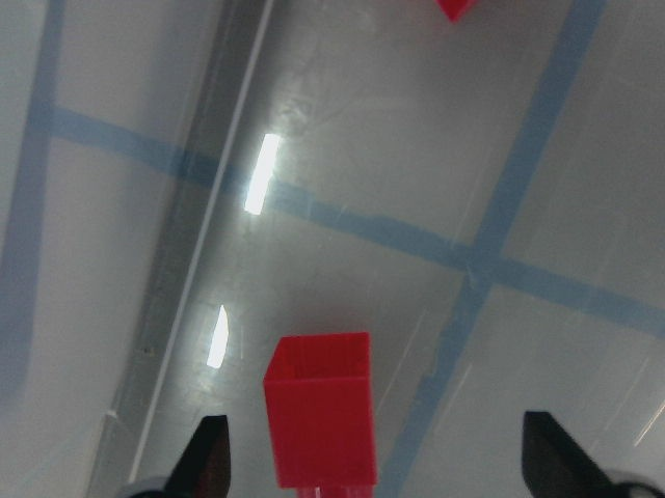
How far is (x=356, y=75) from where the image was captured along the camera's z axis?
148 mm

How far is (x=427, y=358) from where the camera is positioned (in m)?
0.172

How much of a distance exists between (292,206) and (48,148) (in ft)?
0.275

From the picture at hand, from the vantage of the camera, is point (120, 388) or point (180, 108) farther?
point (120, 388)

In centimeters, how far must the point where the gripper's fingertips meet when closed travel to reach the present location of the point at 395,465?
3.6

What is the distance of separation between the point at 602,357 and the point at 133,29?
189 mm

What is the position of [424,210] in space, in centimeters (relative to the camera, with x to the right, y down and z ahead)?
(2.9, -1.3, 15.8)

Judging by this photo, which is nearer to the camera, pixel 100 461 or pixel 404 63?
pixel 404 63

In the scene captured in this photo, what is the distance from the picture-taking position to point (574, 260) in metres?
0.160

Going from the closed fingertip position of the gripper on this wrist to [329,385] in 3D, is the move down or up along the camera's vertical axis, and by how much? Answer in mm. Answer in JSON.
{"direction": "up", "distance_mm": 20}

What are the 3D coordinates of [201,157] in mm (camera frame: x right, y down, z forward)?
(-44, -31, 157)

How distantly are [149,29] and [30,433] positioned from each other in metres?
0.132

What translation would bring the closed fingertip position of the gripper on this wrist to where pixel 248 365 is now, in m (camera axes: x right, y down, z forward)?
(-0.044, -0.015, 0.016)

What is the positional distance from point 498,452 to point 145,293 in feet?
0.466

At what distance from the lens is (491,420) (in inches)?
6.97

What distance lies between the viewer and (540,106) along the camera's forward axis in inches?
5.81

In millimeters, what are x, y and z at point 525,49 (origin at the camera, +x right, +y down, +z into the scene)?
(57, -60, 143)

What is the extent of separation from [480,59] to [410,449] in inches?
5.46

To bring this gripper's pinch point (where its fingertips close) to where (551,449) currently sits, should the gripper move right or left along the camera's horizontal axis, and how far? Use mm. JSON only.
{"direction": "right", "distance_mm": 43}

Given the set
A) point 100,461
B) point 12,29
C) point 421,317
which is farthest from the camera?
point 100,461

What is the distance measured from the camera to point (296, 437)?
140 millimetres

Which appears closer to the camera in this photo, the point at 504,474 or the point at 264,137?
the point at 264,137

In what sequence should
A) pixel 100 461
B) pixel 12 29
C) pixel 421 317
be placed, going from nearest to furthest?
pixel 12 29 → pixel 421 317 → pixel 100 461

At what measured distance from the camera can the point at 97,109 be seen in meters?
0.155

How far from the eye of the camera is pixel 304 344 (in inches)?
6.30

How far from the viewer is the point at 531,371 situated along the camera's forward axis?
0.562 feet

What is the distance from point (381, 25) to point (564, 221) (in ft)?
0.278
